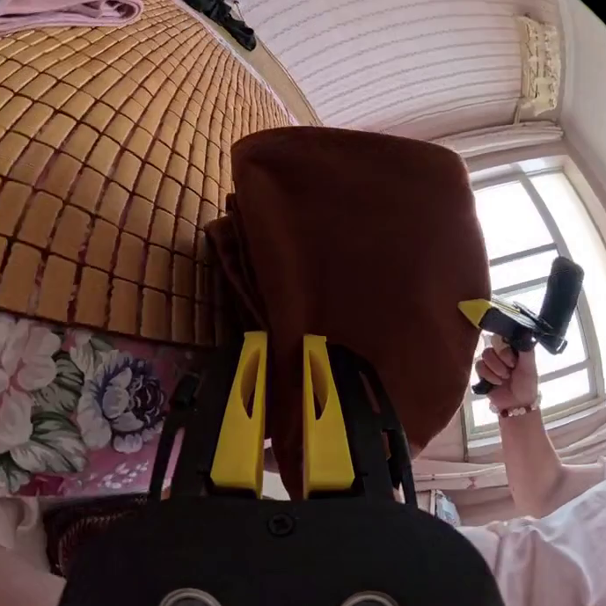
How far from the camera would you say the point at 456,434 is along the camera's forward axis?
1.446 meters

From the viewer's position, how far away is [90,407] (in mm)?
105

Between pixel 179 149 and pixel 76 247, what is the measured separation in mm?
181

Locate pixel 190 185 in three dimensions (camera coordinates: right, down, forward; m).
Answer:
(-0.119, -0.130, 0.236)

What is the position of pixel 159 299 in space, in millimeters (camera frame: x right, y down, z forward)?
(-111, -5, 173)

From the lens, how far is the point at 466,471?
1.201m

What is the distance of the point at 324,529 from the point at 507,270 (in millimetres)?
2500

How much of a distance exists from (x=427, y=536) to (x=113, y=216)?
24.0 centimetres

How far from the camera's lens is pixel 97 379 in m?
0.114

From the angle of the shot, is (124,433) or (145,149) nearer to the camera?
(124,433)

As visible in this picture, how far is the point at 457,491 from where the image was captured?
3.859ft

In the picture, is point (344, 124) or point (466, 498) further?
point (344, 124)

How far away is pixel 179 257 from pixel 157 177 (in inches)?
3.42

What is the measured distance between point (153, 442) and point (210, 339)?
101 millimetres

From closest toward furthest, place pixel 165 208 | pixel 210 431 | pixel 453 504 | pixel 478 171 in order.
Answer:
pixel 210 431 < pixel 165 208 < pixel 453 504 < pixel 478 171

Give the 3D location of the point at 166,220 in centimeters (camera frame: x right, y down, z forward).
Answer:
(-12.2, -7.8, 19.9)

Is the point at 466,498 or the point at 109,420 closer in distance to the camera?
the point at 109,420

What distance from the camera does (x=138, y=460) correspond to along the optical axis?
0.125m

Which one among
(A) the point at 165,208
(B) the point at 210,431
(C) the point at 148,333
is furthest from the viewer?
(A) the point at 165,208

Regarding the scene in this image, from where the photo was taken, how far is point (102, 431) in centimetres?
10.8

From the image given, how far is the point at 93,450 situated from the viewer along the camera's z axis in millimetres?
99

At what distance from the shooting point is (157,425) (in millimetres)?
141
